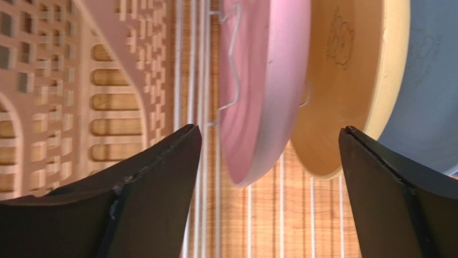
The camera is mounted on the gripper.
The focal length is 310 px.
Prompt: moving the gripper 0.05 m forward: do the fingertips end up past the dish rack located at <93, 15>? (yes/no)
Response: yes

Prompt: If we want the gripper farther from the dish rack located at <93, 15>, do we nudge it right or left?
Response: right

